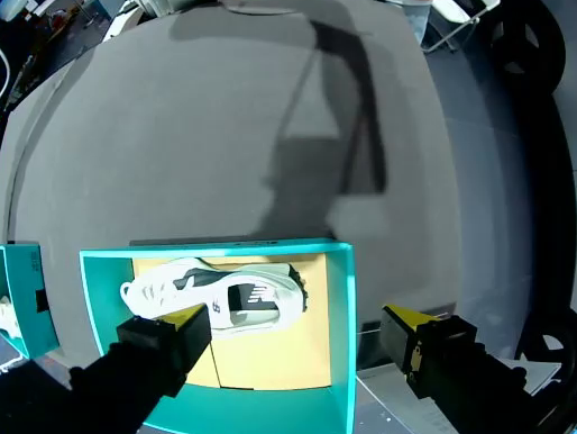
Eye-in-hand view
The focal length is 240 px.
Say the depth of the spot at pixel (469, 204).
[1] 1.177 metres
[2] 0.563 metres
[1] 1.177 metres
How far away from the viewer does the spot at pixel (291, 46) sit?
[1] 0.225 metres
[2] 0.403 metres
[2] 0.403 metres
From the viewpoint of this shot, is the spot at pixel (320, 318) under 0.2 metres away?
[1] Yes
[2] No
[2] No
